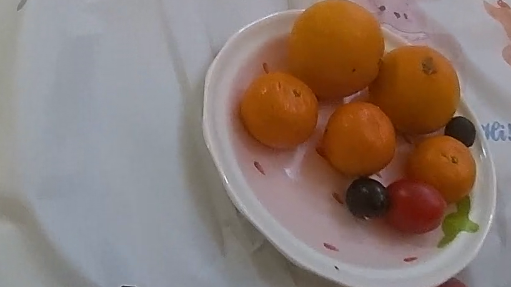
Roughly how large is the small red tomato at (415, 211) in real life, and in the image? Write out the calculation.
True span ≈ 3.0 cm
Endpoints: (415, 233), (417, 180)
Span in the image = √((417 − 415)² + (233 − 180)²) = 53 px
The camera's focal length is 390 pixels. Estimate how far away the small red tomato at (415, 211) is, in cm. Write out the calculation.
Depth = focal length × true span / span in the image = 390 × 3.0 / 53 = 22.1 cm
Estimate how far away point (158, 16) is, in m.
0.221
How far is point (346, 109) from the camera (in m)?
0.212
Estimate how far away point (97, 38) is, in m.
0.200
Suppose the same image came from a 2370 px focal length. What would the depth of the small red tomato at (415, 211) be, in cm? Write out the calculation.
Depth = focal length × true span / span in the image = 2370 × 3.0 / 53 = 134.2 cm
